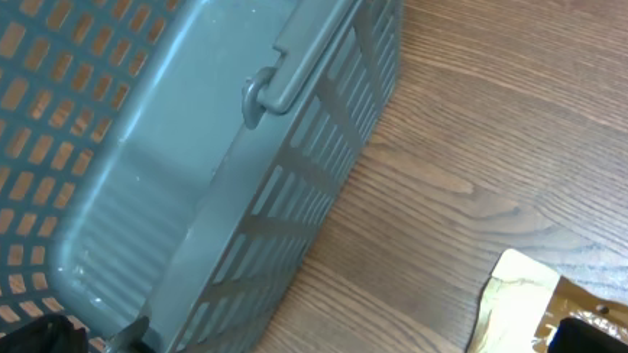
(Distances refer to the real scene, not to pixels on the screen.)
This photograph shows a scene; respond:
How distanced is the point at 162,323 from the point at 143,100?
1.183ft

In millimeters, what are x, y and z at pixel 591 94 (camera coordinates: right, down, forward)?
(224, -66, 382)

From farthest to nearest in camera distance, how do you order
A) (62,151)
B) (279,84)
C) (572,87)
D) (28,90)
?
(62,151), (572,87), (28,90), (279,84)

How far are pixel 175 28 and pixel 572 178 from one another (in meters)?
0.39

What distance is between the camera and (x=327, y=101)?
0.23 m

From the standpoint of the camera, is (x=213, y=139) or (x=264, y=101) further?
(x=213, y=139)

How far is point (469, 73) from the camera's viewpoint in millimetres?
410

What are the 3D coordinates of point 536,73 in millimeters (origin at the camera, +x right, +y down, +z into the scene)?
(186, -87, 395)

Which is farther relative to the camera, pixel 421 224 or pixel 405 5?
pixel 405 5

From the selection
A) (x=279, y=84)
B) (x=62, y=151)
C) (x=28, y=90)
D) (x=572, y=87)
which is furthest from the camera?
(x=62, y=151)

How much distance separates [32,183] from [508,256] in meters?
0.41

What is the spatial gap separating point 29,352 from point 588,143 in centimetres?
40.3

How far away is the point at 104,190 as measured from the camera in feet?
1.53

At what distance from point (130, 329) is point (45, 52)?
29.0 cm

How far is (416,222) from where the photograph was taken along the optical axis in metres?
0.40

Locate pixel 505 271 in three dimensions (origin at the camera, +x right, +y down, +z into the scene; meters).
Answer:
(0.150, 0.074, 0.371)

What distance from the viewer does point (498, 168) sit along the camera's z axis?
390 millimetres

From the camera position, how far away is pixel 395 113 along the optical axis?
1.380ft

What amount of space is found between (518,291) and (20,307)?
41.6 cm

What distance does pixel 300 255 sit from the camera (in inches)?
14.81

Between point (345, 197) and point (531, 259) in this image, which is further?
point (345, 197)

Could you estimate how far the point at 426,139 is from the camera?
40.9cm

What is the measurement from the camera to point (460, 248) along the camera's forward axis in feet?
1.27
